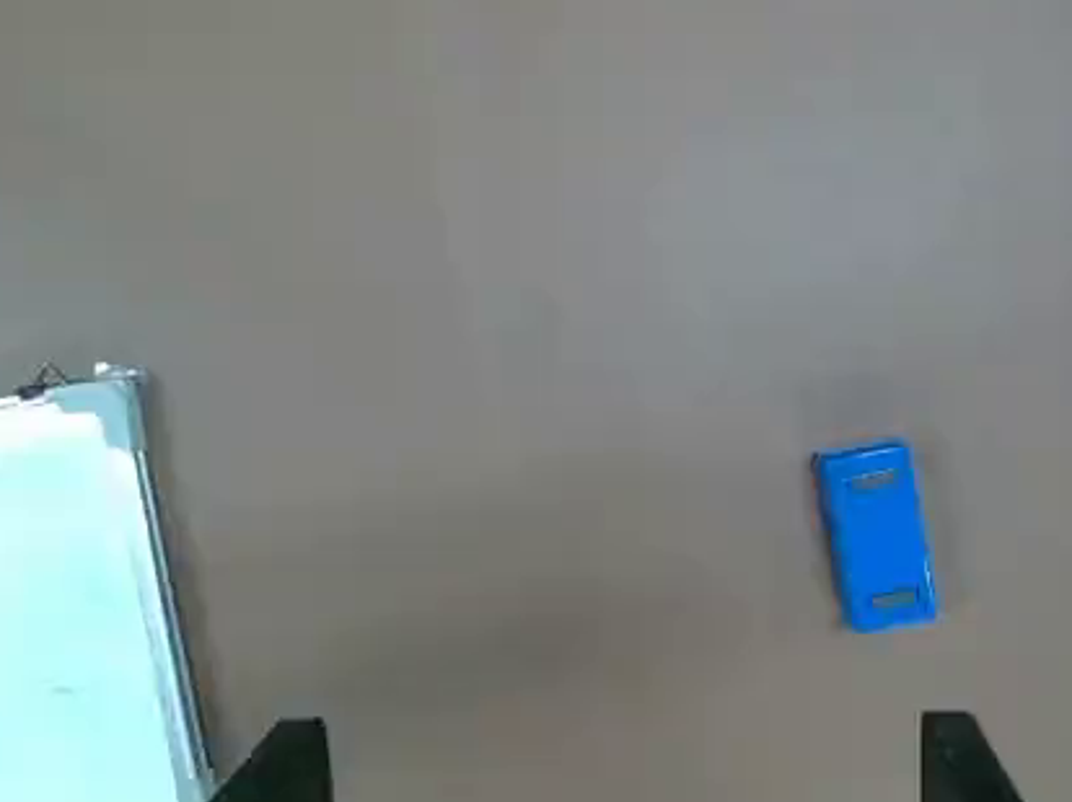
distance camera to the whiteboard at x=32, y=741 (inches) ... 24.1
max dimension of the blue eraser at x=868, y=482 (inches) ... 4.3
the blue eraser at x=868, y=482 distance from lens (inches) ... 23.2
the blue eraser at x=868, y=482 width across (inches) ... 2.2
